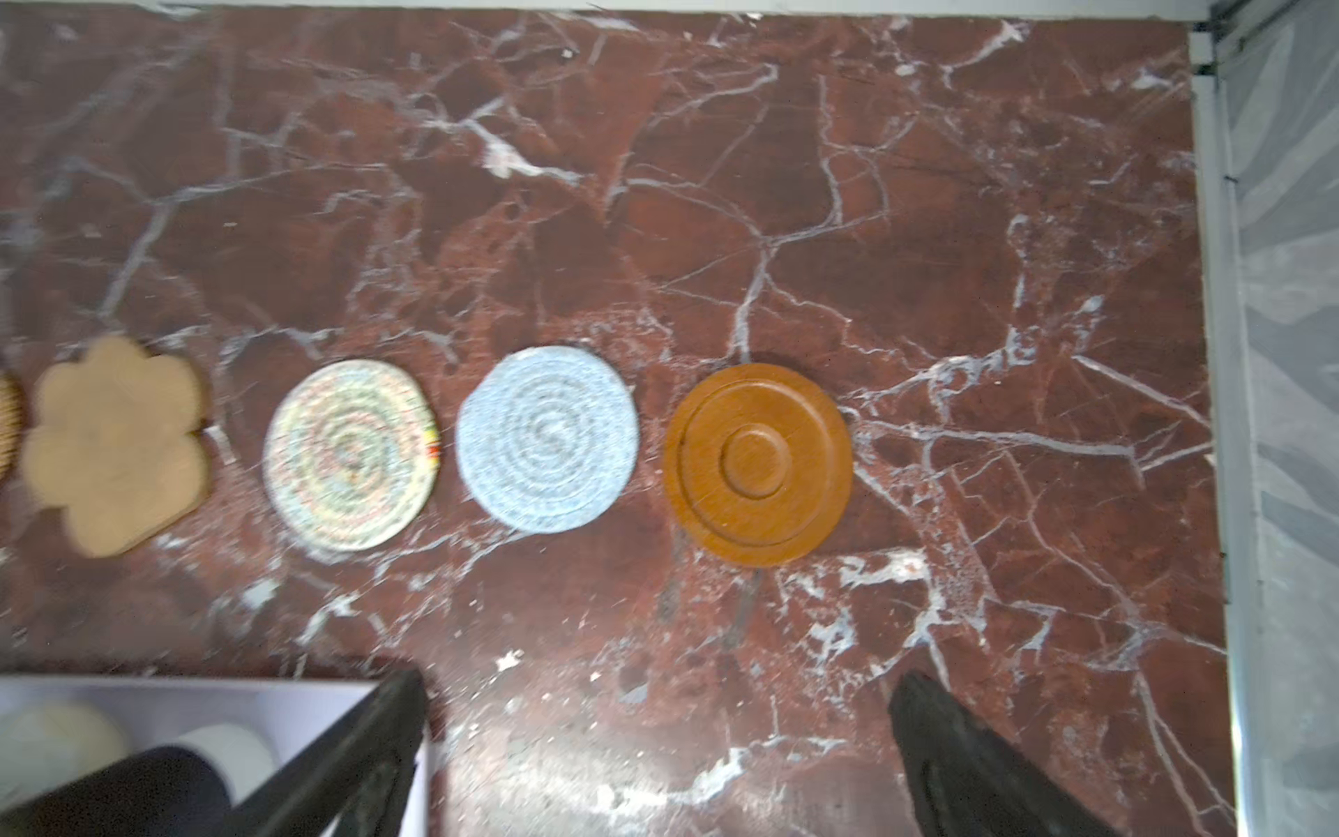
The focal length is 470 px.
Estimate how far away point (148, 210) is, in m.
0.315
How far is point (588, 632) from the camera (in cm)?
27.6
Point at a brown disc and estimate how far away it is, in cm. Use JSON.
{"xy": [755, 440], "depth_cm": 27.7}
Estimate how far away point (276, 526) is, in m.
0.290
